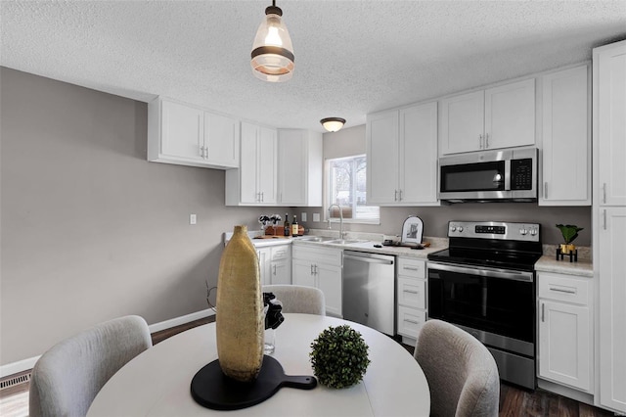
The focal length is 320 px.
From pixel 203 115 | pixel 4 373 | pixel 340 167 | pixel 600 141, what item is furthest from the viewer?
pixel 340 167

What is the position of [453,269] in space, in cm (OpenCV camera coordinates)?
(114, 50, 261)

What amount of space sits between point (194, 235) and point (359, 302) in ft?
6.49

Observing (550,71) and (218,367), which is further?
(550,71)

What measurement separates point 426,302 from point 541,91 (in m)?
1.93

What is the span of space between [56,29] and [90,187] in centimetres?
138

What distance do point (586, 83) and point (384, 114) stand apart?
64.6 inches

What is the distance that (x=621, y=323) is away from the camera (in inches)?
76.5

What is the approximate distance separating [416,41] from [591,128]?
139 cm

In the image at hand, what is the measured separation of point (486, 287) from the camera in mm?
2436

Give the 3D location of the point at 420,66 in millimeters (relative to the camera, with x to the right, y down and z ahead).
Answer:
(802, -1065, 2408)

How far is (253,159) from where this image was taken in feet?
13.0

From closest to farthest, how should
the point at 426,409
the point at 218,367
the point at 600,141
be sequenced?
the point at 426,409 → the point at 218,367 → the point at 600,141

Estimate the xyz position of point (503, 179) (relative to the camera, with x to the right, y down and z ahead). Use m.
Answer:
(1.56, -0.24, 2.63)

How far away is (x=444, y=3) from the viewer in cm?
167

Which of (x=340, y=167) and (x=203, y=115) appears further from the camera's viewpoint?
(x=340, y=167)

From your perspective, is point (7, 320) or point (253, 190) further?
point (253, 190)

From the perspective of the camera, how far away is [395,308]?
3.03 metres

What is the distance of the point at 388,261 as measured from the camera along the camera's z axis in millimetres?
3062

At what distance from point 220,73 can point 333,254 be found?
2105mm

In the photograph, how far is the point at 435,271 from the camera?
2717mm

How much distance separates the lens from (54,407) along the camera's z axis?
0.94m

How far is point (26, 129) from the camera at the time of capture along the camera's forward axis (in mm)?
2547
